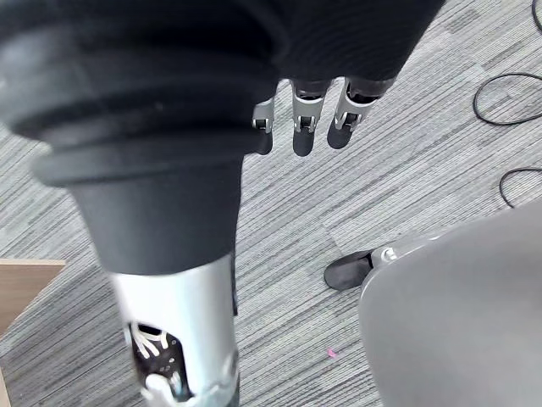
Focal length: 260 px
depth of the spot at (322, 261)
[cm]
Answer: Estimated at 58.9 cm.
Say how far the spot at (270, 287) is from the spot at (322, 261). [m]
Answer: Somewhere around 0.138 m.
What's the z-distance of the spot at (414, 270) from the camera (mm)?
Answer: Roughly 189 mm from the viewpoint.
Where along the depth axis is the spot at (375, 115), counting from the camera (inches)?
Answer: Depth: 23.9 in.
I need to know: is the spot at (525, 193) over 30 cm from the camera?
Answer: yes
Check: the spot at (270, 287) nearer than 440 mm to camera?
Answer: no
